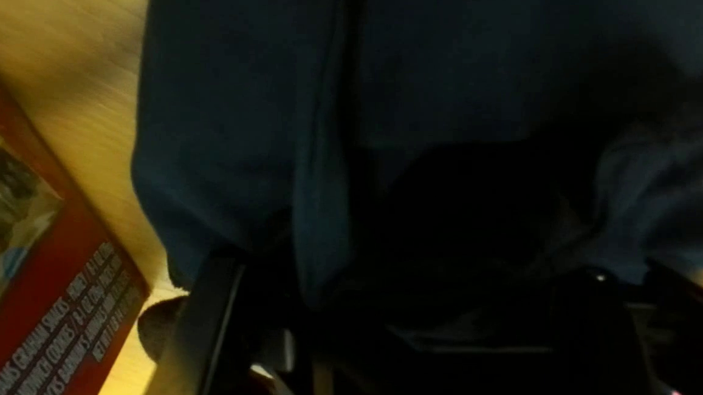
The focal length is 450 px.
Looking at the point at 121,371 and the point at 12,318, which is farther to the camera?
the point at 121,371

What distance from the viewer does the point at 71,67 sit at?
161 millimetres

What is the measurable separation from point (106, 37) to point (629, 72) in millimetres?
180

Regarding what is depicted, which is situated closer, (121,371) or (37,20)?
(37,20)

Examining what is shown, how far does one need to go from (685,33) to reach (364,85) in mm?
108

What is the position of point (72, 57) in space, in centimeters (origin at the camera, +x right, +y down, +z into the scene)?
(-9.7, -4.9, 16.0)

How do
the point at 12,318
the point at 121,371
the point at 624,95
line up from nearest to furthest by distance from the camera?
the point at 12,318
the point at 624,95
the point at 121,371

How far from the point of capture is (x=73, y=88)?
164 mm

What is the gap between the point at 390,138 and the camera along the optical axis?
15.8 cm

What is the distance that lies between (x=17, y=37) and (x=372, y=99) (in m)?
0.122

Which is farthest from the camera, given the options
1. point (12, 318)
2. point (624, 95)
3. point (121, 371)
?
point (121, 371)

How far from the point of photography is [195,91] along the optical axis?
14.9 cm

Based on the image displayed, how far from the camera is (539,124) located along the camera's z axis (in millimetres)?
158

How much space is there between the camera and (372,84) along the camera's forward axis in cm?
15.4

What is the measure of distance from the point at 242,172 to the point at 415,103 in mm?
64

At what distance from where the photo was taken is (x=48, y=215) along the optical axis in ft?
0.521

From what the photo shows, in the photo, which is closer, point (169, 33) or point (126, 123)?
point (169, 33)

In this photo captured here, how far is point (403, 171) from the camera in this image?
0.161 meters

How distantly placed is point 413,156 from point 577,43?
0.066 metres

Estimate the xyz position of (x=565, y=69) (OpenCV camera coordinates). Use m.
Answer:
(0.074, -0.044, 0.151)

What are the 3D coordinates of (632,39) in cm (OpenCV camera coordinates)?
(9.4, -5.3, 14.7)

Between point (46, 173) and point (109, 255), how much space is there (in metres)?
0.039

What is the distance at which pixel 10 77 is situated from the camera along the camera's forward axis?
0.161m
